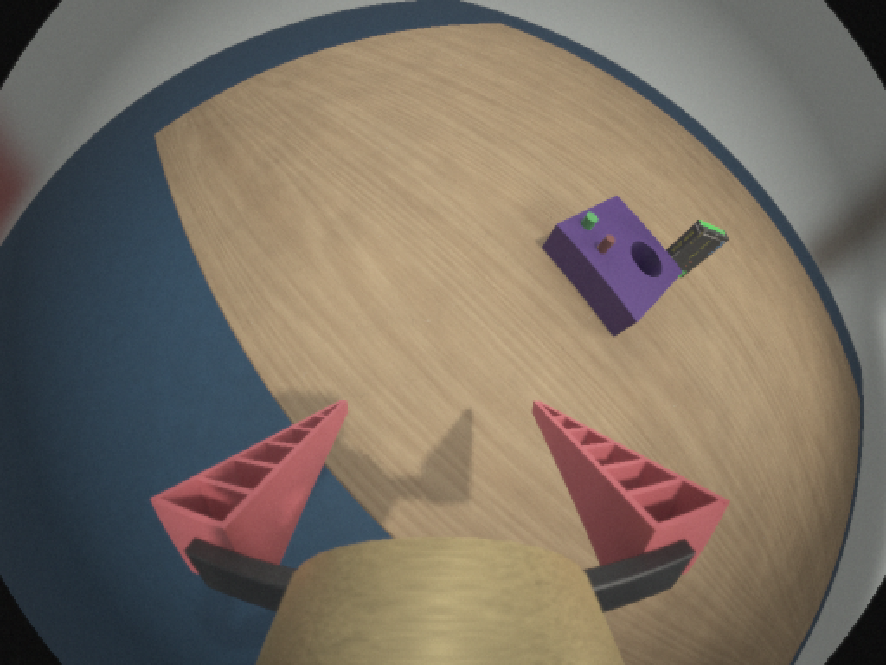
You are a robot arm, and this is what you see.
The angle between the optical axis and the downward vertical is 22°.
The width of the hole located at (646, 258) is 4.0 centimetres.
